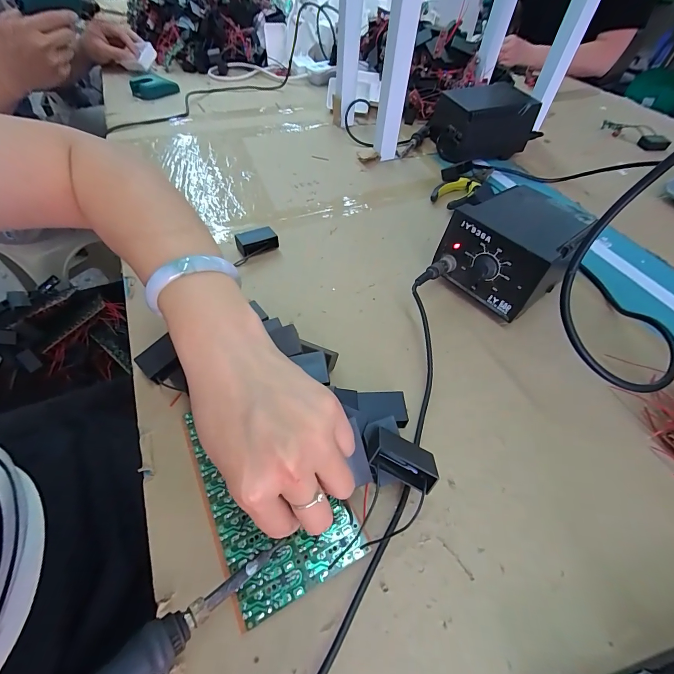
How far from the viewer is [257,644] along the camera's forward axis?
0.685 ft

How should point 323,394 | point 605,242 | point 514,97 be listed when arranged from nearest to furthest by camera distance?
point 323,394 < point 605,242 < point 514,97

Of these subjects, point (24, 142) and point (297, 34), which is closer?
point (24, 142)

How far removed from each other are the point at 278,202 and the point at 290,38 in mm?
658

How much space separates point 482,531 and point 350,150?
61.0cm

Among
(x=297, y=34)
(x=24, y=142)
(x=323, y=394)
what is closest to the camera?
(x=323, y=394)

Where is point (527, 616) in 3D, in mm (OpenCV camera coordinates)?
(127, 186, 225)

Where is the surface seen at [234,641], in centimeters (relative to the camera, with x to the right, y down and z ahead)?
(-6.3, 18.9, 20.9)

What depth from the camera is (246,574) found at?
210mm

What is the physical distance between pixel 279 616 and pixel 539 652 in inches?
6.55

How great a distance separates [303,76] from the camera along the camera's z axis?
2.672ft

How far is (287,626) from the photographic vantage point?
21.4cm

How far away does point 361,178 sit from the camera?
562mm

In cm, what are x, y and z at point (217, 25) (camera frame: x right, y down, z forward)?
(-29.2, -76.3, 82.4)

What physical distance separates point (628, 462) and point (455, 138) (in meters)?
0.548

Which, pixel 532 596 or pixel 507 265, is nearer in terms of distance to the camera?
pixel 532 596

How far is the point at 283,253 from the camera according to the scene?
1.442 feet

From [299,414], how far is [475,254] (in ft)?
0.927

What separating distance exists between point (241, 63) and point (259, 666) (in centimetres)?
109.3

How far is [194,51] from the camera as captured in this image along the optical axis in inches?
31.88

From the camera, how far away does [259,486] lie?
0.166 metres

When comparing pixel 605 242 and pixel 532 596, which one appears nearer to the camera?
pixel 532 596

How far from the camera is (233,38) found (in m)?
0.811
